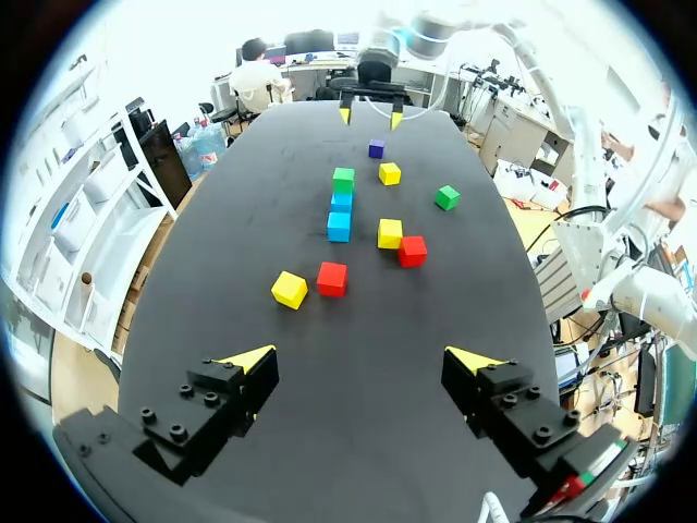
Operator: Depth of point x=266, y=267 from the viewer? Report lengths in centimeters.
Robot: around 30.2 centimeters
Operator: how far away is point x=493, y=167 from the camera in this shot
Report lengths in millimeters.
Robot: around 1714 millimeters
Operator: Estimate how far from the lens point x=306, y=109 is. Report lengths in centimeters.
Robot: around 63.4 centimeters
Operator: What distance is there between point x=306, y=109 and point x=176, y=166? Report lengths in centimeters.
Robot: around 148.4 centimeters
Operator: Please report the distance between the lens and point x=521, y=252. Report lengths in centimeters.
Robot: around 34.7 centimeters
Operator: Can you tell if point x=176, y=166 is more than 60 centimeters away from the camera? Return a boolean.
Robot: true
